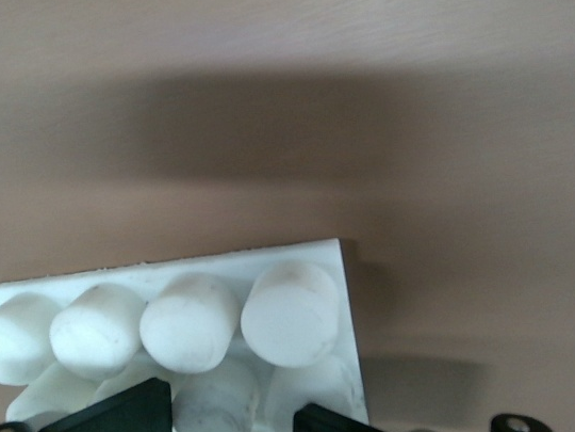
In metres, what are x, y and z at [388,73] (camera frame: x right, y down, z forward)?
(0.027, -0.038, 0.112)

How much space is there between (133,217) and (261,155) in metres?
0.05

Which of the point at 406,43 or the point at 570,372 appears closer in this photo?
the point at 406,43

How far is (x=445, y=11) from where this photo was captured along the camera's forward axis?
4.16 inches

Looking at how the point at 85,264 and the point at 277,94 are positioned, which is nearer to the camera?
the point at 277,94

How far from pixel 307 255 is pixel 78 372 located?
8.1 centimetres

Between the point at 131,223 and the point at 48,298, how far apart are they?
0.145 feet

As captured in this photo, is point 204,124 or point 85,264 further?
point 85,264

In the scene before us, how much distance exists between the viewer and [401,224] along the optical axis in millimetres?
125

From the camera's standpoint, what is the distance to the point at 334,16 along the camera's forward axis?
109mm

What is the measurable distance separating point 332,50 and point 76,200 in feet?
0.31

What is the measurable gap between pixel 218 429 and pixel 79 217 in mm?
83

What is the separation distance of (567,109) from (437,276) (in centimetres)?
5.7

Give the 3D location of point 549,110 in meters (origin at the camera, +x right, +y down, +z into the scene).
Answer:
(0.069, -0.028, 0.110)

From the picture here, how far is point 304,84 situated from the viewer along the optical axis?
0.12 meters

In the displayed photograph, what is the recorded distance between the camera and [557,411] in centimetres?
13.8

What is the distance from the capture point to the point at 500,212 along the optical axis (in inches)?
4.72

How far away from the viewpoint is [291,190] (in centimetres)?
12.5

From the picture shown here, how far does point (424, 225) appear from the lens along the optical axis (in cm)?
12.4

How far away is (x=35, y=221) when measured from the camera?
0.14m

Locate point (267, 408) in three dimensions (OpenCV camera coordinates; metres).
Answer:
(-0.006, 0.059, 0.125)
